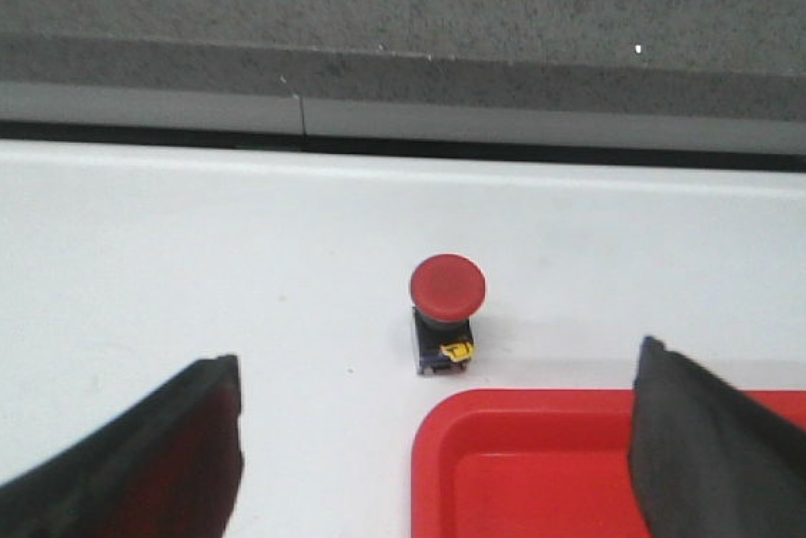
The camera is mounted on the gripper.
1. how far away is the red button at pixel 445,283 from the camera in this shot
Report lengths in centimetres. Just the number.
35.1
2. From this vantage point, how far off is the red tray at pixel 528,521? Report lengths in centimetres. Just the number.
35.4
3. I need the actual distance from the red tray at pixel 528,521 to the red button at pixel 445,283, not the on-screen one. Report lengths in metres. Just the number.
0.127
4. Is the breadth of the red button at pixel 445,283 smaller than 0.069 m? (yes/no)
Yes
